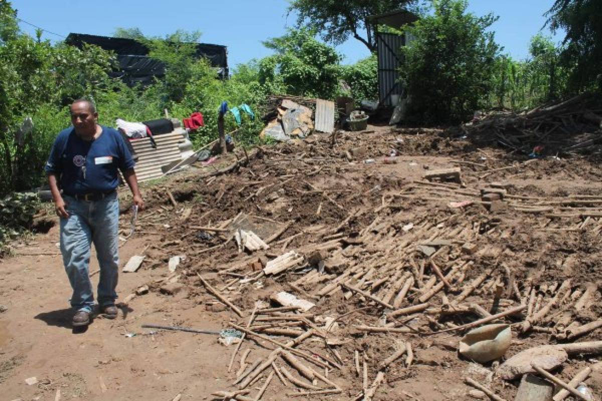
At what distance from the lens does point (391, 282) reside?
5246mm

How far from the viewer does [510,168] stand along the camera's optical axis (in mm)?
10422

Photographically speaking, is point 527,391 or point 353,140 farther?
point 353,140

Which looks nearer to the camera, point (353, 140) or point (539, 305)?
point (539, 305)

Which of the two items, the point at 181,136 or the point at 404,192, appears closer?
the point at 404,192

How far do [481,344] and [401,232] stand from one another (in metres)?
2.94

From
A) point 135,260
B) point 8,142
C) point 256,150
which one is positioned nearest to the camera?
point 135,260

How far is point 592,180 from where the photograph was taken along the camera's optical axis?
29.8 ft

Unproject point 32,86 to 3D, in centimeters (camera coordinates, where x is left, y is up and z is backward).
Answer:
(531, 225, -955)

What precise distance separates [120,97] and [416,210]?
15.7 metres

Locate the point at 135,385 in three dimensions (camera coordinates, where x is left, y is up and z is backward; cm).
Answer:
(131, -147, -383)

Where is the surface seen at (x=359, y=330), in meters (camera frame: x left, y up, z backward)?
(-0.54, -1.19, -4.42)

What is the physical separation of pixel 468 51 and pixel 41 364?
16243 millimetres

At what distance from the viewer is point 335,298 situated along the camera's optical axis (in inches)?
203

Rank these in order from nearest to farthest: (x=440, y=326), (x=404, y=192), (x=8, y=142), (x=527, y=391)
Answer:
(x=527, y=391)
(x=440, y=326)
(x=404, y=192)
(x=8, y=142)

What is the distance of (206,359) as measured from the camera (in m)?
4.19

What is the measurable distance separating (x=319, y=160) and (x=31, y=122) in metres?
6.31

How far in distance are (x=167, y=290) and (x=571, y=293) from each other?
14.1 feet

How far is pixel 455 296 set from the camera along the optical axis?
191 inches

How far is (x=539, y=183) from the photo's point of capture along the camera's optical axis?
9148mm

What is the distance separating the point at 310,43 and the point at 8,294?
55.1ft

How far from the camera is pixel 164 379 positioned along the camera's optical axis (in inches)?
154

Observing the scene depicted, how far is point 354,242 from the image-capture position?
21.1 feet
